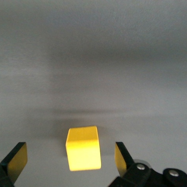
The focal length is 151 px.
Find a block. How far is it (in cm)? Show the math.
Pixel: (83, 153)
Opposite edges: (80, 127), (85, 170)
Span in pixels = sqrt((85 - 80)**2 + (170 - 127)**2) = 43 px
Real span ~ 6.9 cm
Distance from the camera = focal length * real span / span in pixels = 151 * 6.9 / 43 = 24.2 cm
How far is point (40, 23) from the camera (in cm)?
23.7
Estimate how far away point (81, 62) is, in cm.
24.8
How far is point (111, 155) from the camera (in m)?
0.283
